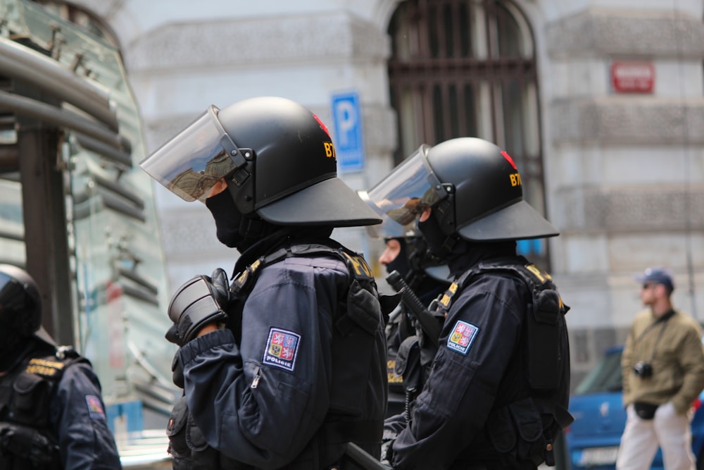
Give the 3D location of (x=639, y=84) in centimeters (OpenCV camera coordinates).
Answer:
(307, -160, 2370)

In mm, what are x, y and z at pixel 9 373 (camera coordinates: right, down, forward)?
(-1231, 496, 7980)

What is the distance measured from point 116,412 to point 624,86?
1346 centimetres

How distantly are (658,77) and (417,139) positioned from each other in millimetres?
2706

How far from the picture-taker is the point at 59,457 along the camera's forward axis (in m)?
7.73

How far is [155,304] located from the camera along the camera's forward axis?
41.5 ft

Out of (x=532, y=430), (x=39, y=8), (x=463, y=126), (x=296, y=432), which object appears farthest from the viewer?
(x=463, y=126)

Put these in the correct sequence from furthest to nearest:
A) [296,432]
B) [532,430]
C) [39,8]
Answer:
[39,8] → [532,430] → [296,432]

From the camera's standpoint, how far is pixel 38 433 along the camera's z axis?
7.68m

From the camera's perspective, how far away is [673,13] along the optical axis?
24.1 metres

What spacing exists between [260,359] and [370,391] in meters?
0.42

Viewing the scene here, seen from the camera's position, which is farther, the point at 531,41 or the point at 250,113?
the point at 531,41

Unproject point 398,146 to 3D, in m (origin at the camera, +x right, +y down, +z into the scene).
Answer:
(0.50, -0.95, 23.89)

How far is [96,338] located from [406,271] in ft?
6.78

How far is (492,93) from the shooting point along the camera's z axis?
78.9 feet

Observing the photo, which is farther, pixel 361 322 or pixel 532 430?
pixel 532 430

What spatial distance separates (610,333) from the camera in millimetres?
22891

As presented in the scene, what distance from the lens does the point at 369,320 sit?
5172 millimetres

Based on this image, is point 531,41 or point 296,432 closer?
point 296,432

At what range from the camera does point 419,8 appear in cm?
2367

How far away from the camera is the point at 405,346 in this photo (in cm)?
812

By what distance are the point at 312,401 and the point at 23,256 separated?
267 inches

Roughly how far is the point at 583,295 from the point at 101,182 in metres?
12.2
